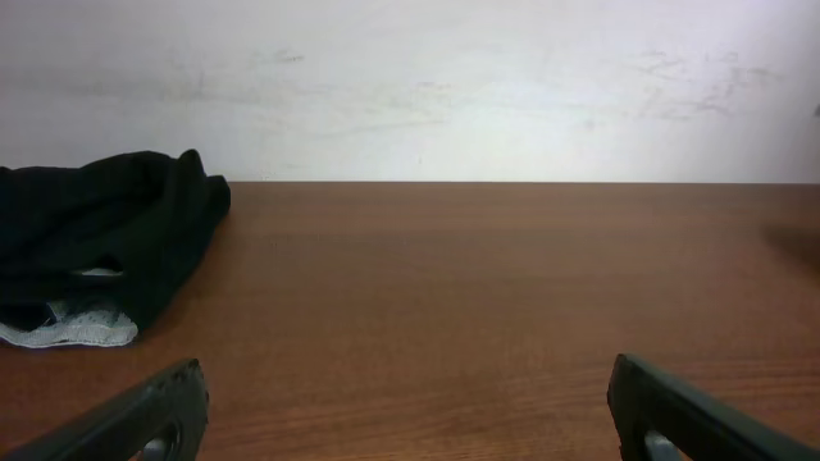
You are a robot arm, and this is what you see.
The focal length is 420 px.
the fabric near column 109, row 223 less than 80 cm from the end effector fingertips
Answer: yes
